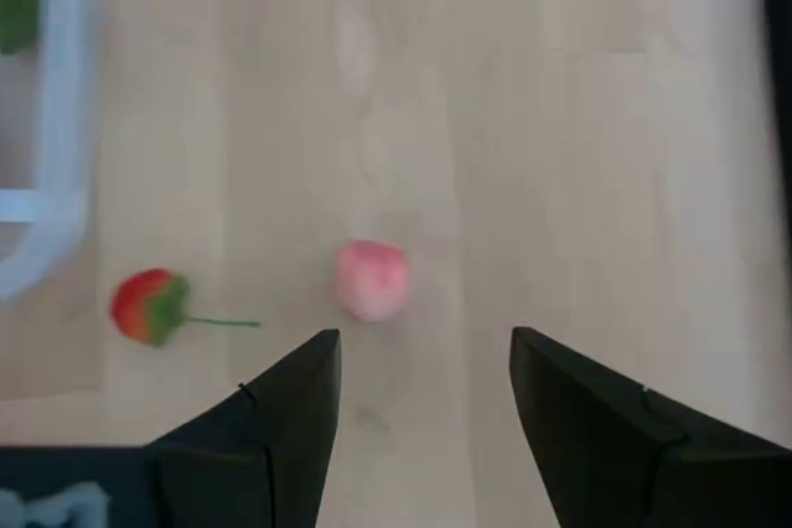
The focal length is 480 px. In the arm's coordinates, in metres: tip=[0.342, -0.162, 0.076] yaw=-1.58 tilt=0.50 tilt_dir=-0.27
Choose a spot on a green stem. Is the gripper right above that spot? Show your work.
Green stem: at (195, 320)
Where the gripper would land: (374, 339)
Offset right in the picture ≈ -0.070 m
Offset up in the picture ≈ 0.006 m
Picture right, in the arm's axes = (cos(yaw), sin(yaw)) = (cos(-1.58), sin(-1.58)) = (-0.009, -1.000)
Picture up, in the arm's axes = (-sin(yaw), cos(yaw)) = (1.000, -0.009)
Move = offset right × picture right + offset up × picture up = -0.070 × (-0.009, -1.000) + 0.006 × (1.000, -0.009) = (0.007, 0.070) m
Target = tip + move = (0.342, -0.162) + (0.007, 0.070) = (0.349, -0.092) m
Length of the move = √(0.007² + 0.070²) = 0.070 m
Lined up (within 0.02 m)? 0.070 ≥ 0.02, so no
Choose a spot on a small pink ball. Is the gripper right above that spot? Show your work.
Small pink ball: at (371, 261)
Where the gripper would land: (374, 339)
Offset right in the picture ≈ -0.004 m
Offset up in the picture ≈ 0.028 m
Picture right, in the arm's axes = (cos(yaw), sin(yaw)) = (cos(-1.58), sin(-1.58)) = (-0.009, -1.000)
Picture up, in the arm's axes = (-sin(yaw), cos(yaw)) = (1.000, -0.009)
Move = offset right × picture right + offset up × picture up = -0.004 × (-0.009, -1.000) + 0.028 × (1.000, -0.009) = (0.028, 0.004) m
Target = tip + move = (0.342, -0.162) + (0.028, 0.004) = (0.370, -0.158) m
Length of the move = √(0.028² + 0.004²) = 0.028 m
Lined up (within 0.02 m)? 0.028 ≥ 0.02, so no
